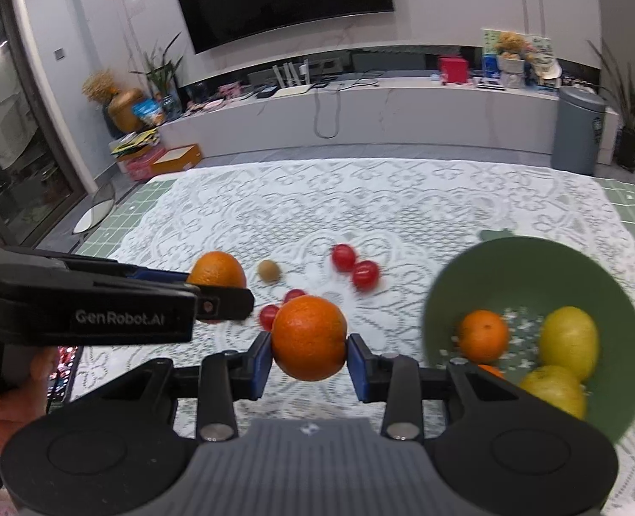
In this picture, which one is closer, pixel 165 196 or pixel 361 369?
pixel 361 369

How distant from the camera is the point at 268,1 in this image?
4.230 feet

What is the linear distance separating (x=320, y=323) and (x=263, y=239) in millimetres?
332

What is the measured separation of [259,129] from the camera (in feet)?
5.636

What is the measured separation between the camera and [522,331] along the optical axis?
26.0 centimetres

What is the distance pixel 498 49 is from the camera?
46.15 inches

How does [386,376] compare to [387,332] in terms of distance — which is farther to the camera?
[387,332]

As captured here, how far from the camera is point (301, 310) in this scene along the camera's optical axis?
5.39 inches

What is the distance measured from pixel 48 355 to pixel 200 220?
0.449 metres

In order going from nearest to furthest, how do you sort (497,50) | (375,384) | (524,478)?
(524,478)
(375,384)
(497,50)

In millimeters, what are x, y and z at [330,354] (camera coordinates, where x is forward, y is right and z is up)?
(131, 6, -41)

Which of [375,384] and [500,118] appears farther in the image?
[500,118]

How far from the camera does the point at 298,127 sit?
64.70 inches

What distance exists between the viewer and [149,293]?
10.1cm

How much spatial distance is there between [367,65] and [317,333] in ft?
6.116

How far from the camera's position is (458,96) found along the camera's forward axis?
1267 mm

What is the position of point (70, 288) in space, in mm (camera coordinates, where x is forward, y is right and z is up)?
(77, -77, -9)

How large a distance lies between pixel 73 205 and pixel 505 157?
3160 millimetres

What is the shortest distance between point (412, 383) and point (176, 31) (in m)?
2.317

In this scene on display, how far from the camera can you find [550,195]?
1.319 feet

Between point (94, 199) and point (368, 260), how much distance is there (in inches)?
60.32

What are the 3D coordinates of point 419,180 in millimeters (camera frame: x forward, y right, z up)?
(487, 164, 125)

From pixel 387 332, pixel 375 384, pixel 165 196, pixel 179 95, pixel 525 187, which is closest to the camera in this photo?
pixel 375 384
